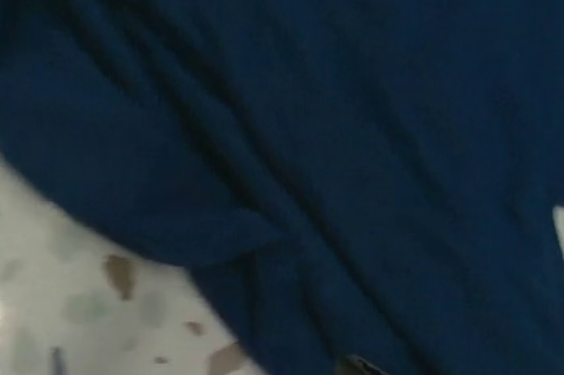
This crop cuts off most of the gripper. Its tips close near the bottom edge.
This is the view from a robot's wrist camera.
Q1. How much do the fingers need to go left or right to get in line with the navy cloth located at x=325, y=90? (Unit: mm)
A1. Best guess: 65 mm to the right.

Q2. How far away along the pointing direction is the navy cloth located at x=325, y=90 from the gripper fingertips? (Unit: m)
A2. Approximately 0.157 m.

